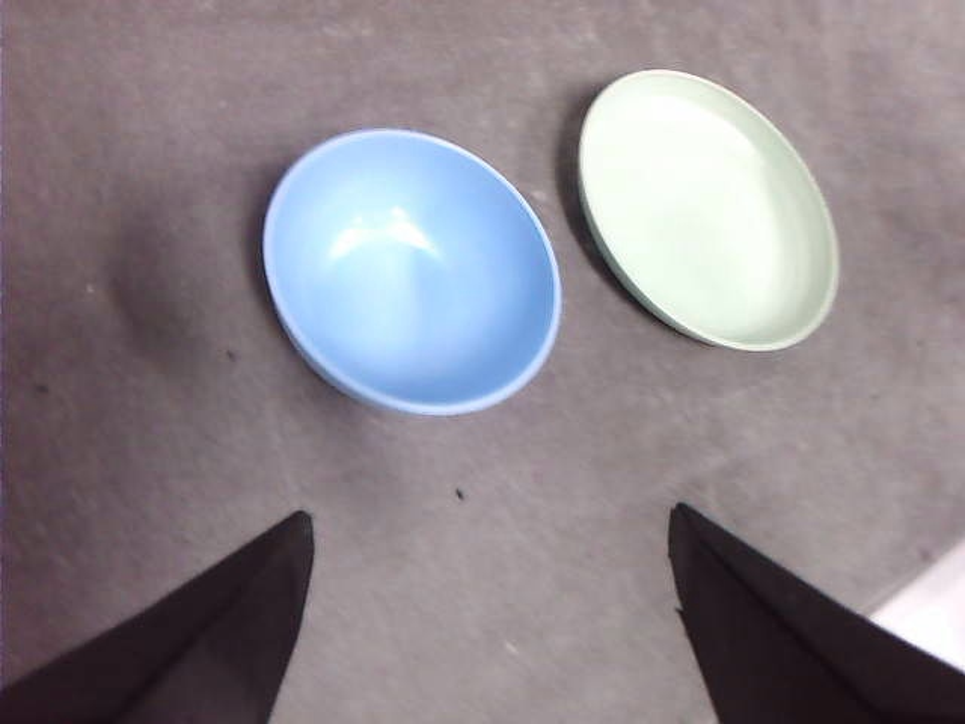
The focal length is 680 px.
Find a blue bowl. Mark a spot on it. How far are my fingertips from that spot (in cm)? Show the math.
Where the fingertips would meet: at (499, 527), depth ≈ 12.3 cm
Blue bowl: at (410, 263), depth ≈ 35.4 cm
Ahead = object depth - fingertip depth = 35.4 - 12.3 = 23.1 cm
Right of the fingertips ≈ -4.4 cm
Down from the fingertips ≈ -8.1 cm
Straight-line distance = sqrt(ahead^2 + right^2 + down^2) = sqrt(23.1^2 + (-4.4)^2 + (-8.1)^2) = 24.9 cm
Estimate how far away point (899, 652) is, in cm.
7.5
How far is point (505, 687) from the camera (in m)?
0.312
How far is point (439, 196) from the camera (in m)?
0.349
